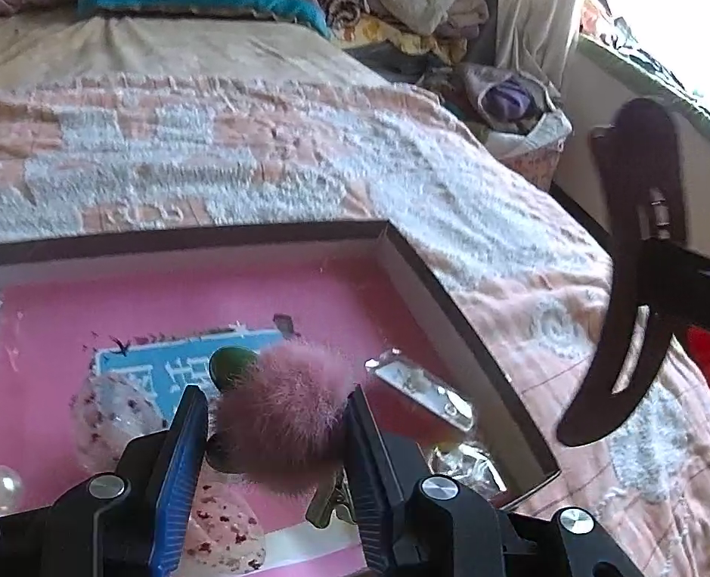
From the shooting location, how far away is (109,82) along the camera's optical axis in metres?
0.50

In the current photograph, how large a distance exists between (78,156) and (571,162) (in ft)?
5.78

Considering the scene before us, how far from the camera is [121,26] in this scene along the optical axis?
30.41 inches

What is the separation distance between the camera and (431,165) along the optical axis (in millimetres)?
558

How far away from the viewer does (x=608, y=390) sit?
0.12 m

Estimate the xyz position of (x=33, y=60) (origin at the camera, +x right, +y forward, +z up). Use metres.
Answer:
(-0.498, 0.550, 0.377)

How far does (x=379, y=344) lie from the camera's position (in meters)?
0.31

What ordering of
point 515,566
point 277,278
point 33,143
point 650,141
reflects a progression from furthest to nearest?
point 33,143 > point 277,278 > point 650,141 > point 515,566

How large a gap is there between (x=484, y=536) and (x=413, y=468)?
0.93 inches

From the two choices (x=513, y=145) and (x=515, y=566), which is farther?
(x=513, y=145)

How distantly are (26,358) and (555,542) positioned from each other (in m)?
0.27

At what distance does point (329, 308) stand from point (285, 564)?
17.6 cm

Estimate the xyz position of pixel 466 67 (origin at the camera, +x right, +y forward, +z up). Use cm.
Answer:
(42.9, 152.1, 78.4)

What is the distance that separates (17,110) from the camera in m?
0.40

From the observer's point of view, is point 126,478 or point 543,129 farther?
point 543,129

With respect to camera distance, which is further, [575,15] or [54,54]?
[575,15]

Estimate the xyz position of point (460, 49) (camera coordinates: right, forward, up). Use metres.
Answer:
(0.455, 1.649, 0.933)

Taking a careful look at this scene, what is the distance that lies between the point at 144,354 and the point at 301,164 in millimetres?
281

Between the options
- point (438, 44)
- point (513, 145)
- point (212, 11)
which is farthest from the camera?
point (438, 44)

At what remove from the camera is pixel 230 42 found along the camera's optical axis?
794 millimetres

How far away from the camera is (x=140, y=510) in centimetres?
6.9

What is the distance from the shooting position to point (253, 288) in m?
0.31

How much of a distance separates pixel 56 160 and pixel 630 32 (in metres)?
2.23
